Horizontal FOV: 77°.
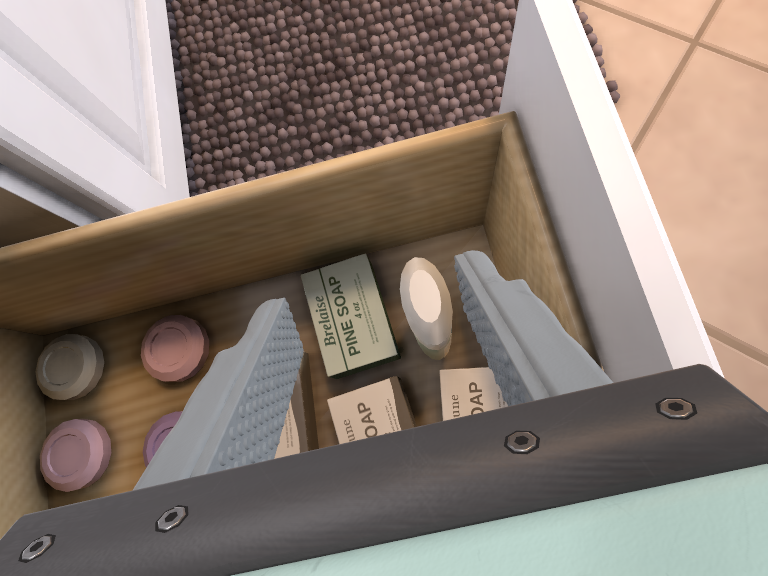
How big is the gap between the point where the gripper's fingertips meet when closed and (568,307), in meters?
0.120

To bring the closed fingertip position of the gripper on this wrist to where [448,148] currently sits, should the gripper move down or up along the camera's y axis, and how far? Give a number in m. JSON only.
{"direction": "up", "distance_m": 0.090}

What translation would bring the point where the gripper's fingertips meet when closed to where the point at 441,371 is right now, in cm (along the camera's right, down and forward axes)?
(4.7, 5.7, 18.5)

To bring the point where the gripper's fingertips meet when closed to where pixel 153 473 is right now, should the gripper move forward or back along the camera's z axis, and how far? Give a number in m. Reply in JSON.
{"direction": "back", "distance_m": 0.087}

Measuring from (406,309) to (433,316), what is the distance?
0.066ft

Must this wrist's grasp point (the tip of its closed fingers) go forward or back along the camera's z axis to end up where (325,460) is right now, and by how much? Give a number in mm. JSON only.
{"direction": "back", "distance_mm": 113}

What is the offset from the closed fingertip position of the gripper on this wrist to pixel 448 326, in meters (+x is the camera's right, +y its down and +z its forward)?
(0.043, 0.017, 0.115)

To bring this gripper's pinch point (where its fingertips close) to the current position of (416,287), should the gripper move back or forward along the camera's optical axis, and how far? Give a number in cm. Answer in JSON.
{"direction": "forward", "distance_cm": 11.3}

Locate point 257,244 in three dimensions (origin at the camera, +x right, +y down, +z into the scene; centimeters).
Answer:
(-9.5, -3.3, 36.4)

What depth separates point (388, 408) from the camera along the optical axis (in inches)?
14.54

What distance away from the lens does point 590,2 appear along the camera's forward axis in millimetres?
604

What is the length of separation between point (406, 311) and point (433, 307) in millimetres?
20

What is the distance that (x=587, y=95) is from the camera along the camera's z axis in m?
0.203

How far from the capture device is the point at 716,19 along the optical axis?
0.576m

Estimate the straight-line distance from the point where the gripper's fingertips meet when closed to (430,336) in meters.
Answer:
0.119

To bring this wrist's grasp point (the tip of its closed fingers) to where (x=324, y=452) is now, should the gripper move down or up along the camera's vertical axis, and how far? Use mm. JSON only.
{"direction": "down", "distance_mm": 19}

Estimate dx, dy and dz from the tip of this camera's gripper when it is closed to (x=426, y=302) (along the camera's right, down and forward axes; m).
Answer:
(0.029, 0.002, 0.110)

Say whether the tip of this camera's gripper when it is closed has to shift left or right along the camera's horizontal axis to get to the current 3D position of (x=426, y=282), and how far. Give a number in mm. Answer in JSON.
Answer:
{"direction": "right", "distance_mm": 29}

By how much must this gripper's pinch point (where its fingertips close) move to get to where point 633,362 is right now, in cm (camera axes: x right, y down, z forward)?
(10.9, 2.5, 2.1)

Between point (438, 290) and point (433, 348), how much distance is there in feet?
0.148
